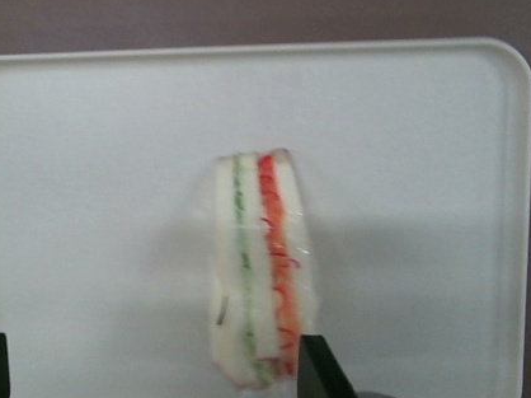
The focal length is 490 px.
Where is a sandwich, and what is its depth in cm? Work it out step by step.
Location: (261, 272)
Endpoints: (261, 153), (265, 387)
Size in pixels = sqrt((265 - 261)^2 + (387 - 153)^2) = 234 px
Real size ≈ 14.2 cm
Distance from the camera = focal length * real size / size in pixels = 490 * 14.2 / 234 = 29.7 cm
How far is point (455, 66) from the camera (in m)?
0.32
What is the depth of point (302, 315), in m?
0.28
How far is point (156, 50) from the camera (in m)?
0.32
